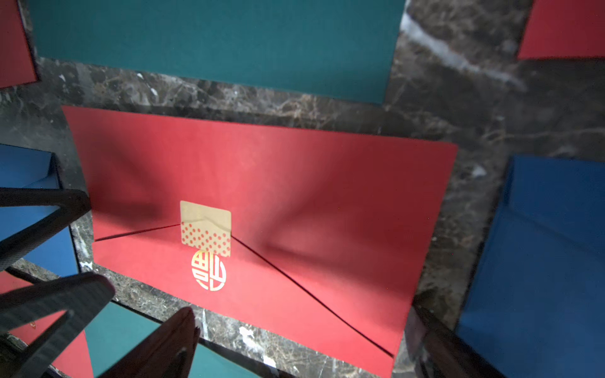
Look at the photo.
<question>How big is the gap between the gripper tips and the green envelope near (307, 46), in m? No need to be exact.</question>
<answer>The fingertips are 0.11 m from the green envelope near (307, 46).</answer>
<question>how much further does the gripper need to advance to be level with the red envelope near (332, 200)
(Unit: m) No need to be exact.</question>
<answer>0.02 m or so.</answer>
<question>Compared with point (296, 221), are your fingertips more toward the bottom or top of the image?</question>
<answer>The fingertips are closer to the bottom edge than point (296, 221).</answer>
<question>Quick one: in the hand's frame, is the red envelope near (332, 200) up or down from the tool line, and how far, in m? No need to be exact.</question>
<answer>The TCP, moving up or down in the gripper frame to center on the red envelope near (332, 200), needs to go 0.04 m up.</answer>
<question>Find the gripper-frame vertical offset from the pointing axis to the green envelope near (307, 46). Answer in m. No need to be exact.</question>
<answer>The up/down move of the end effector in its own frame that lines it up with the green envelope near (307, 46) is 0.10 m up.</answer>
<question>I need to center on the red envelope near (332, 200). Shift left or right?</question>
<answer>Confirmed: right.</answer>
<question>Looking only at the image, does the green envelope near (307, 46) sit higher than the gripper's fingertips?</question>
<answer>Yes.</answer>
